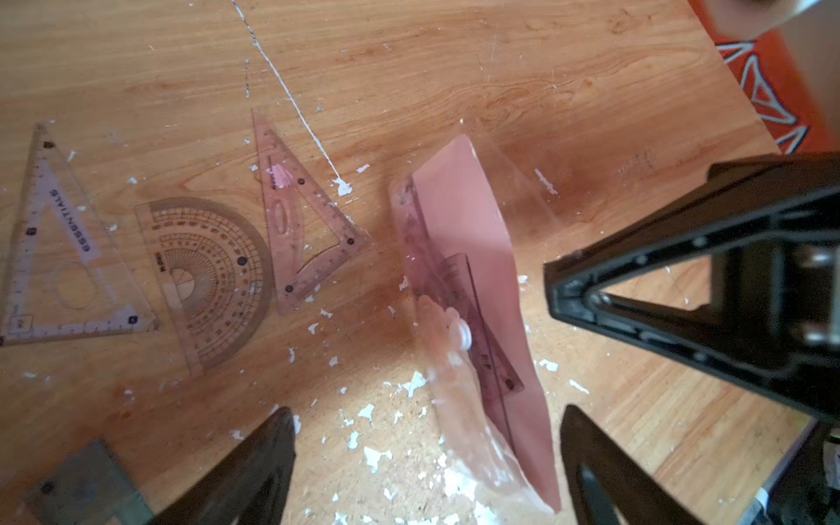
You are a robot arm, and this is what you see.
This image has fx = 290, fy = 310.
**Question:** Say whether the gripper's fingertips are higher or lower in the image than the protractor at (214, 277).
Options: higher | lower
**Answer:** lower

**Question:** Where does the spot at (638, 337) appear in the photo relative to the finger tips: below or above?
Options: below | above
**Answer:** above

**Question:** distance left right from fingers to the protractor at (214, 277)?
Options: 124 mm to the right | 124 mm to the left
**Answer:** 124 mm to the left

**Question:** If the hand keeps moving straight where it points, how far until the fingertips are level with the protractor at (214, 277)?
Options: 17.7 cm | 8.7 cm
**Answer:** 8.7 cm

